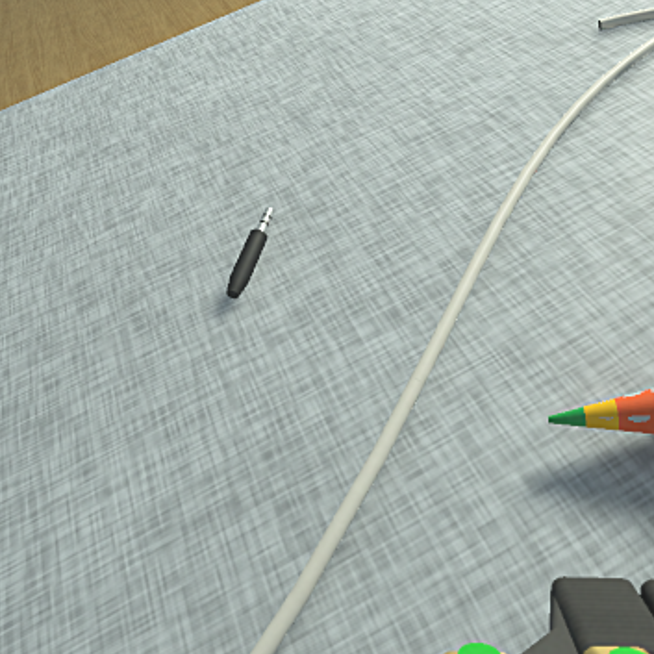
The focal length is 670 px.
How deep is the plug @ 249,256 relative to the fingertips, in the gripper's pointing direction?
147 mm.
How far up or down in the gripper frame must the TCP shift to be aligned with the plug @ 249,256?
Up by 42 mm.
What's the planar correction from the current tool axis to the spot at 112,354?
Left by 127 mm, then up by 10 mm.
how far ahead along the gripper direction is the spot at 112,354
134 mm.
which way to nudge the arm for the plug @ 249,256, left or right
Left.
